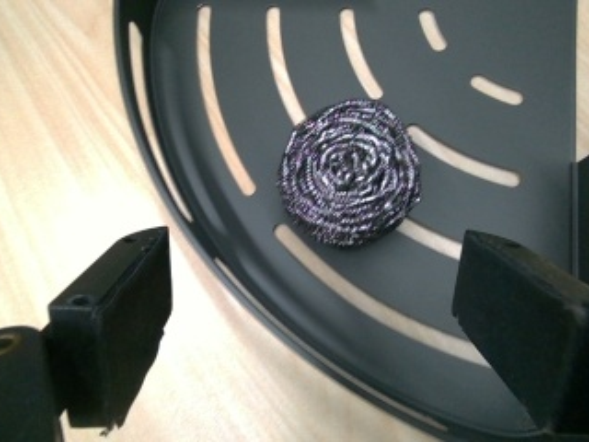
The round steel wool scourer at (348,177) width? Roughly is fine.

About 6 centimetres.

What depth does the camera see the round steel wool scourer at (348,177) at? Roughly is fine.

Maybe 15 centimetres.

